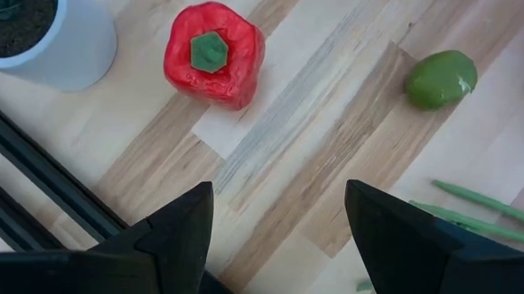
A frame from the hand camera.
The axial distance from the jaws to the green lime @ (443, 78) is 14 cm.
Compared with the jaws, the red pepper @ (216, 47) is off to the left.
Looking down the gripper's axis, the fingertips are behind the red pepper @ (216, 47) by 11 cm.
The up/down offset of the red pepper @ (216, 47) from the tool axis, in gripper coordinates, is 5 cm up.
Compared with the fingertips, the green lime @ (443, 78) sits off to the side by 14 cm right.
